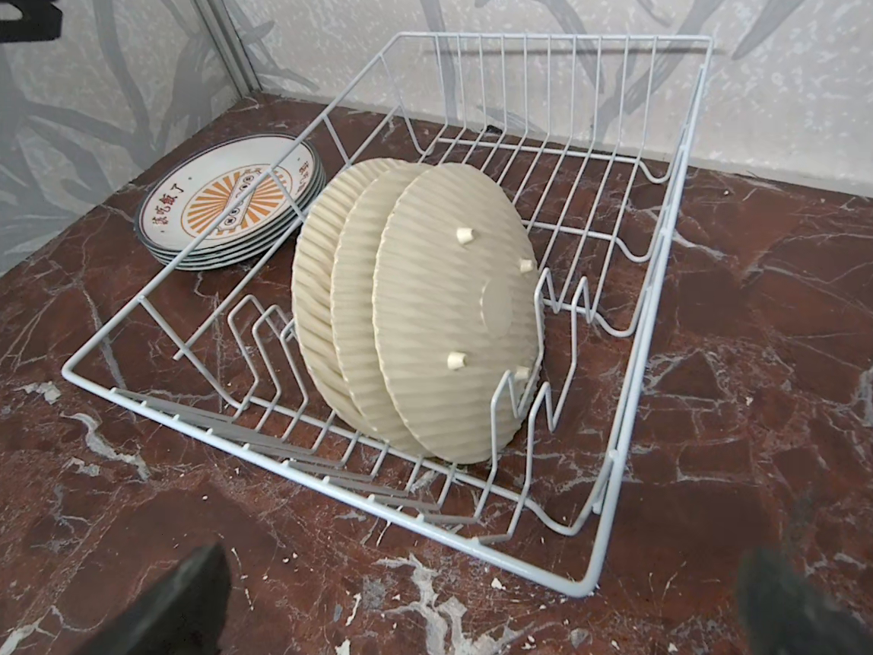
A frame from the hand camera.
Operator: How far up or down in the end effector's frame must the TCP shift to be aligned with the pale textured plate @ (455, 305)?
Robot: down 0.062 m
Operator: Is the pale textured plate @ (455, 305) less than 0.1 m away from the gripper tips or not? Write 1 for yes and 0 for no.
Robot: 0
